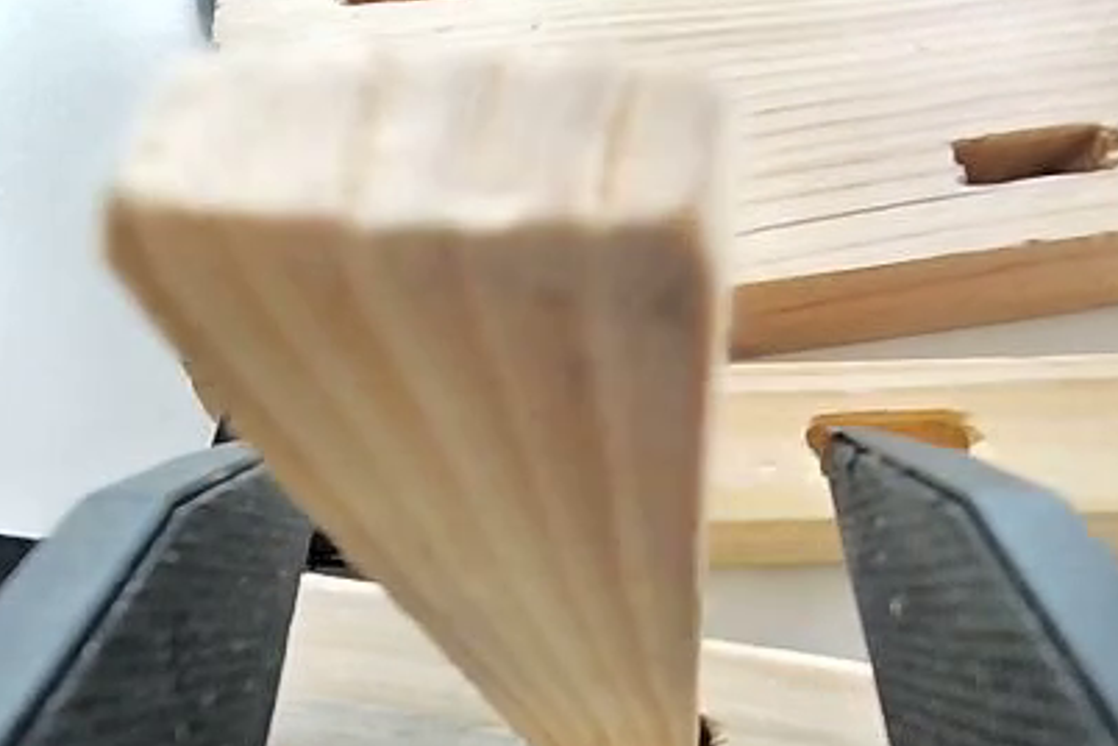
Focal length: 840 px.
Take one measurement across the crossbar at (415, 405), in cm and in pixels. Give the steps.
Real size: about 3.2 cm
Endpoints: (205, 390), (713, 427)
Size in the image = sqrt((713 - 205)^2 + (427 - 390)^2) = 509 px
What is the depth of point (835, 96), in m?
0.197
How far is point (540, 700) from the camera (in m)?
0.098
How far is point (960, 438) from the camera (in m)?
0.158
